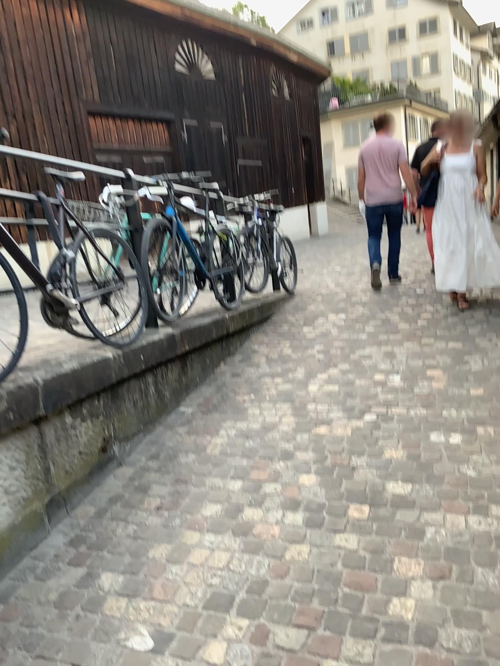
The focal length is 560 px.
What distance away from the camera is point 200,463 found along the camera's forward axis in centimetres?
287

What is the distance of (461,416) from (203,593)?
5.72 feet

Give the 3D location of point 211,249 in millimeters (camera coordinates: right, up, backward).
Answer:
(-346, 703, -4805)

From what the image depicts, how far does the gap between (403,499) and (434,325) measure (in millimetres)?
2567

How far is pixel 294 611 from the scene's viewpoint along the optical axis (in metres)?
1.85

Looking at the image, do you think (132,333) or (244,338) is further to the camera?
(244,338)

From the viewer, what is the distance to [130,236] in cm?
324

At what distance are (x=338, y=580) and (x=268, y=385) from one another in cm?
190

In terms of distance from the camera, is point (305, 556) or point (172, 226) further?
point (172, 226)

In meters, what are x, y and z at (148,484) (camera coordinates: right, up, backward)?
(-0.51, -0.75, -2.74)

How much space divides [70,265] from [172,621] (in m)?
1.62

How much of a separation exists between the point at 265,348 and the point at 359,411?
4.75 ft

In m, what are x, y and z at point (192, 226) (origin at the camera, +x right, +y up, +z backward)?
(-0.46, 0.82, -4.37)

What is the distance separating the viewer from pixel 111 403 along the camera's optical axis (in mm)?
2967

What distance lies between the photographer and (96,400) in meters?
2.83

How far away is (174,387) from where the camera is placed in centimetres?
369

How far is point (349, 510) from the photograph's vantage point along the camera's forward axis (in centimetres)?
234

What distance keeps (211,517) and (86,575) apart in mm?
549

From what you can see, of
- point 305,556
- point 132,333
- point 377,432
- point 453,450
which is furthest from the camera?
point 132,333

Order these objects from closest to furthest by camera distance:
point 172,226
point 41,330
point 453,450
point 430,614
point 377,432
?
point 430,614, point 453,450, point 377,432, point 41,330, point 172,226

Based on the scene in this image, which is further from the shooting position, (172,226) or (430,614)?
(172,226)

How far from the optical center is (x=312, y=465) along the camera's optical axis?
271 cm

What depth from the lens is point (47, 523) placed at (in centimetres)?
246
